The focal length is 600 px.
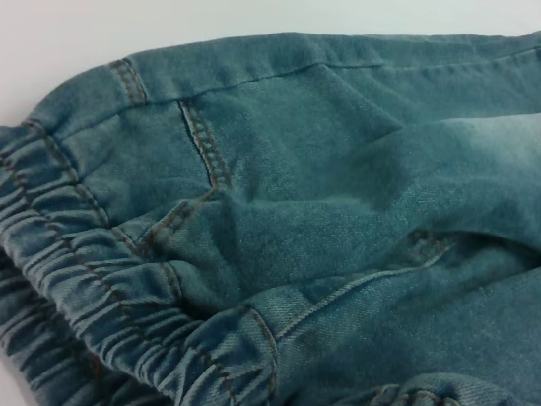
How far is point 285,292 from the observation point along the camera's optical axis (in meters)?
0.23

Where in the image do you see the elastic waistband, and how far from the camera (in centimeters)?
(84,306), 19.6 centimeters

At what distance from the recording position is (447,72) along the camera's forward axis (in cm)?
44.4

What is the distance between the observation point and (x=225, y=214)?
24.9 centimetres

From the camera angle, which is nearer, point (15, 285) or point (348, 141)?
point (15, 285)

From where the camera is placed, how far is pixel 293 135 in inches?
12.91

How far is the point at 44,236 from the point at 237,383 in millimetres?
85

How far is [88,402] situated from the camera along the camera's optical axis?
0.20 metres

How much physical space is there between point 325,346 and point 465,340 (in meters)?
0.08

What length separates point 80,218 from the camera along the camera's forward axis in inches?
8.98

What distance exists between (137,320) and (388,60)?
0.924ft

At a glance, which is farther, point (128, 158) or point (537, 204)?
point (537, 204)

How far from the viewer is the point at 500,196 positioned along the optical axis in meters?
0.31

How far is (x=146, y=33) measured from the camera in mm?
339

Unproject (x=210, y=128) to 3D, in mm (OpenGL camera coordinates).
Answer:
(-30, 37, -302)

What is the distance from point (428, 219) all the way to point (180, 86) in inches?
5.47

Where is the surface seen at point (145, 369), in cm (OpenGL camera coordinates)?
(-3.9, -5.1, -18.6)

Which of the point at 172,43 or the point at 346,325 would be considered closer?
the point at 346,325
